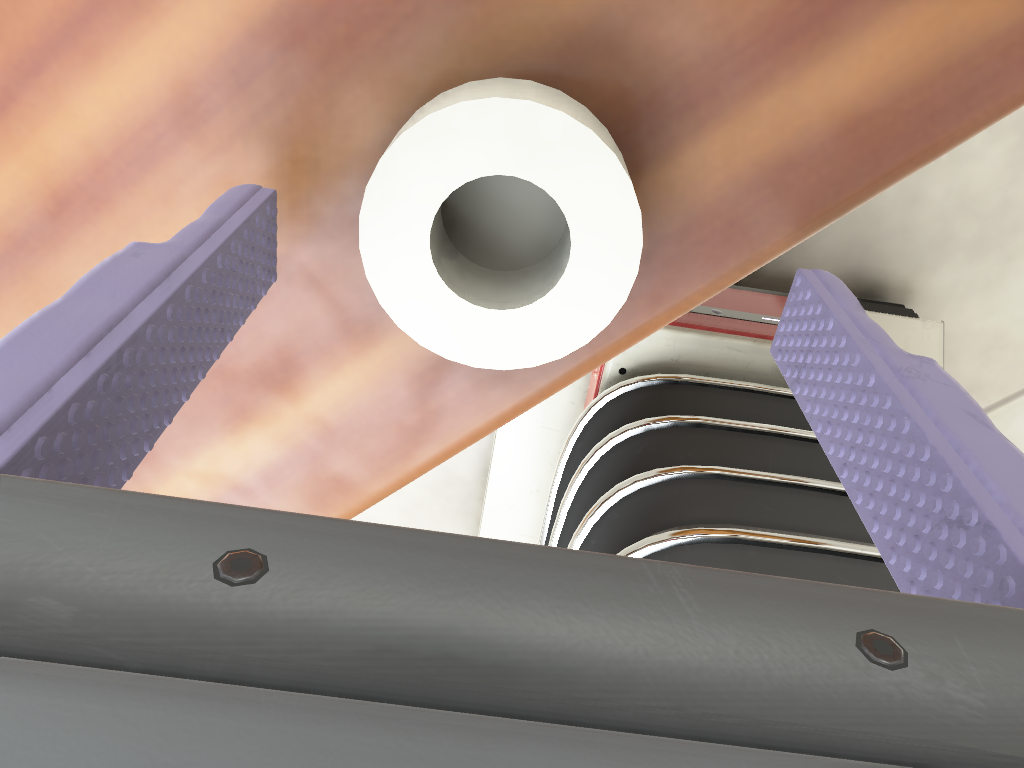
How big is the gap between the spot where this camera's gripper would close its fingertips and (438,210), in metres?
0.030

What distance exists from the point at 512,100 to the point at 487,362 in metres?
0.065

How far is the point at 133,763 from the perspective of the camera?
2.13 inches

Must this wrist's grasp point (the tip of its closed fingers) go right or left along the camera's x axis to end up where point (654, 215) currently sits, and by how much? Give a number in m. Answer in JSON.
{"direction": "right", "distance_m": 0.032}

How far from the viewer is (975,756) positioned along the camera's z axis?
0.216 feet

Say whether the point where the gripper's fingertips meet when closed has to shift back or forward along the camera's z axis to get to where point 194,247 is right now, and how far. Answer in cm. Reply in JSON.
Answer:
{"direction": "back", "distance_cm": 4.9}

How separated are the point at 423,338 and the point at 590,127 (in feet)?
0.217

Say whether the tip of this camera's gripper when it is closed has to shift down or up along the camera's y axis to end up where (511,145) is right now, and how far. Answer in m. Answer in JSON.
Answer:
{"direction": "up", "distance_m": 0.026}

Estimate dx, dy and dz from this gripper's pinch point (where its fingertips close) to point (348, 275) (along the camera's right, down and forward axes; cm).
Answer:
(-5.1, -0.2, 2.2)

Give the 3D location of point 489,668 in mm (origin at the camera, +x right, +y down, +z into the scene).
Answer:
(-2, 23, 66)

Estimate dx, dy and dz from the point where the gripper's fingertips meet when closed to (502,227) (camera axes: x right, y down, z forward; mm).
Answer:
(-8, -14, 14)

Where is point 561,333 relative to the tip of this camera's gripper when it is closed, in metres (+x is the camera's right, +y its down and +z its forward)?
(0.007, 0.015, 0.000)

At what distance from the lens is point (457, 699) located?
6.4 centimetres

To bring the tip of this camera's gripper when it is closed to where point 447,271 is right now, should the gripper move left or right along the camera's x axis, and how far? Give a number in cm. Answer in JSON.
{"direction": "left", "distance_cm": 2.2}

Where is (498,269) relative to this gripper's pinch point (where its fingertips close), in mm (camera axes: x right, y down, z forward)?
(-9, -4, 20)

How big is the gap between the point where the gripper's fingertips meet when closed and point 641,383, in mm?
643

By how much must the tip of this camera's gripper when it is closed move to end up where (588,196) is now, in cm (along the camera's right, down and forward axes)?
(1.2, -1.5, -1.8)

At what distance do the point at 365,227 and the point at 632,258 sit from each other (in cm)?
6.4

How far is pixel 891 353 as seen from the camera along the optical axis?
6.39 inches

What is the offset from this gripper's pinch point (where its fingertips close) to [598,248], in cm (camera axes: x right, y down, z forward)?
(1.5, -0.4, -1.1)
